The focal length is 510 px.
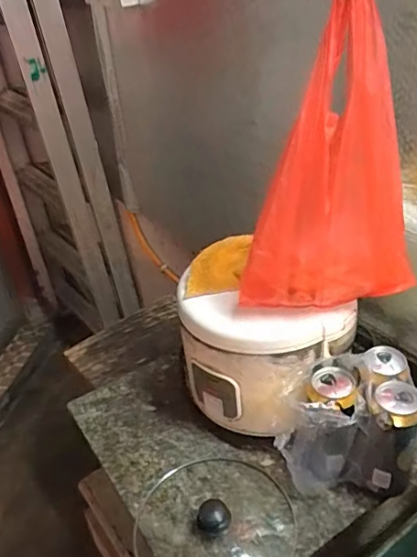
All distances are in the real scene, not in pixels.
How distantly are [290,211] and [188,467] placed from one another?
0.42m

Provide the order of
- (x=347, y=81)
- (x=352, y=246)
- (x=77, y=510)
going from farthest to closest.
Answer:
(x=77, y=510), (x=352, y=246), (x=347, y=81)

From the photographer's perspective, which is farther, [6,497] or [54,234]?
[54,234]

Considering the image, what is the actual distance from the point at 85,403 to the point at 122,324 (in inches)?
14.42

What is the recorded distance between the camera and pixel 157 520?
27.32 inches

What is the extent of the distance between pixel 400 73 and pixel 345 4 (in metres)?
0.28

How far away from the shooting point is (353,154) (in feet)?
1.79

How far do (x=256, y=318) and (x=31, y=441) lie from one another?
143.0 cm

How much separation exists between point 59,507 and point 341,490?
1233 mm

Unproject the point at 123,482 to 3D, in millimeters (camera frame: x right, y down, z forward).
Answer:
(-126, 303, 749)

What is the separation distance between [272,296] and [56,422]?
1.47 m

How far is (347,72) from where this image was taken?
503mm

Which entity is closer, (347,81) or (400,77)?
(347,81)

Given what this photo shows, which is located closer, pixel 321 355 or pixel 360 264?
pixel 360 264

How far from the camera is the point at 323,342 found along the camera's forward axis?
2.224 ft

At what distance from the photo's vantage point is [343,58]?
19.58 inches

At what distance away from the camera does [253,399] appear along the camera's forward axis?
718 mm

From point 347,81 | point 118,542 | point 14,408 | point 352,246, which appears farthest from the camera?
point 14,408

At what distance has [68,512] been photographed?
162.0cm

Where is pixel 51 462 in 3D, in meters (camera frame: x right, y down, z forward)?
(-0.534, 0.627, 1.725)

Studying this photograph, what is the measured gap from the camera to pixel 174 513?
700mm

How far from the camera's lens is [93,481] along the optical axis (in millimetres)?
959

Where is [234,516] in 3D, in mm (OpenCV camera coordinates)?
(35, 330, 695)
